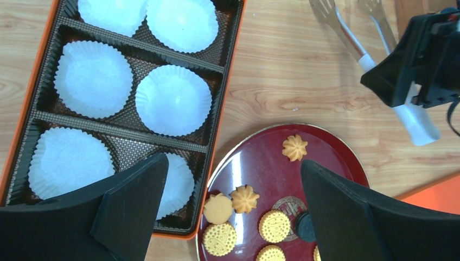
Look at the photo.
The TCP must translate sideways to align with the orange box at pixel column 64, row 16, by 18.7 cm to the left.
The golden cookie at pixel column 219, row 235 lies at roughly 32.5 cm from the camera.
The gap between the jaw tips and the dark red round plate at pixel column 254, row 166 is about 21.0 cm.
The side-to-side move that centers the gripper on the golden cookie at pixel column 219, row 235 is 2.0 cm to the left.
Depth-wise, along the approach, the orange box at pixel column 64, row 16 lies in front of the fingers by 17.4 cm.
